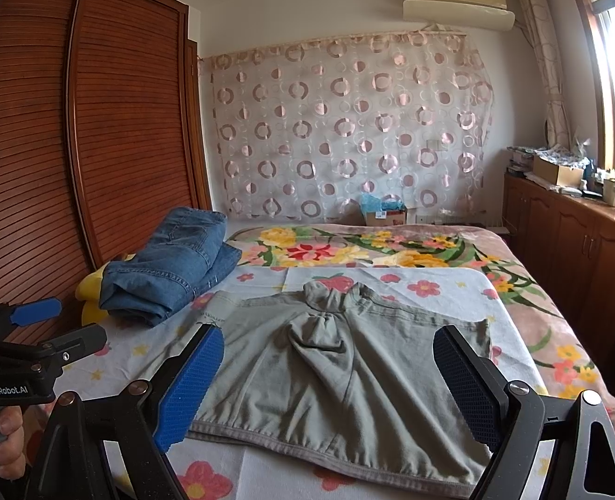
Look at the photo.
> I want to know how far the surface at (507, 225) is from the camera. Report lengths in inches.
I'd say 71.1 in.
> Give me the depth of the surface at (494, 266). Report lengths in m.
0.963 m.
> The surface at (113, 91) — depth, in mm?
Looks like 806 mm.
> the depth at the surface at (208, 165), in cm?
Somewhere near 231.3 cm.
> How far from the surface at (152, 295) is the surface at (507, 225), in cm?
Straight line: 224.1 cm.
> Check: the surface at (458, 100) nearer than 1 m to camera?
No.
